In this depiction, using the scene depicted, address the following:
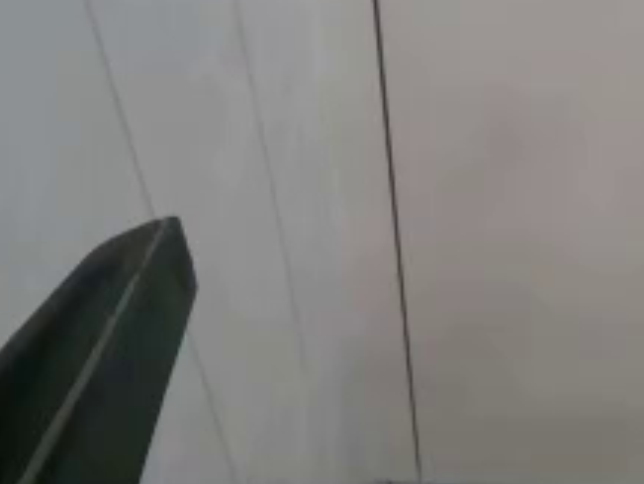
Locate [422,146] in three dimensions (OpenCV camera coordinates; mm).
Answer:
(56, -51, 520)

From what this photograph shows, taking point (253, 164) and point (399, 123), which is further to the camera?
point (399, 123)

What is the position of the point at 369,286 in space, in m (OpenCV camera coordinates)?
(0.032, 0.027, 0.598)

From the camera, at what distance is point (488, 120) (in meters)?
0.501

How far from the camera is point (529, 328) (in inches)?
23.59

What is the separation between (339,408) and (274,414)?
158mm

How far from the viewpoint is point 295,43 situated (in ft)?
1.457

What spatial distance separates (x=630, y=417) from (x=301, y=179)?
1.046 ft

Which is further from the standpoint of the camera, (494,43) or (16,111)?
(494,43)

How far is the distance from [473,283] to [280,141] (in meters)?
0.201

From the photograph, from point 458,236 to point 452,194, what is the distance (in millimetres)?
31

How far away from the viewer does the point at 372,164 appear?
0.536 meters

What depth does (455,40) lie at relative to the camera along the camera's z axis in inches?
18.60

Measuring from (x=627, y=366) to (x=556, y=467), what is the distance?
122 millimetres

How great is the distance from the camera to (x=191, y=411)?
13.53 inches

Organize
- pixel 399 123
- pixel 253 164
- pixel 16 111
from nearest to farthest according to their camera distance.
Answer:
pixel 16 111, pixel 253 164, pixel 399 123

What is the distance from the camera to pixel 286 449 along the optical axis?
472 mm

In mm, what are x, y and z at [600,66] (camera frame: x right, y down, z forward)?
(139, -87, 467)

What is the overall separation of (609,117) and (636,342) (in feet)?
0.578

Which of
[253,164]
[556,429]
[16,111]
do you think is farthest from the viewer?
[556,429]

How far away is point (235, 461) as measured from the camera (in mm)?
394

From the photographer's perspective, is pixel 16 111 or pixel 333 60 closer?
pixel 16 111

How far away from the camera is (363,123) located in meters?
0.516
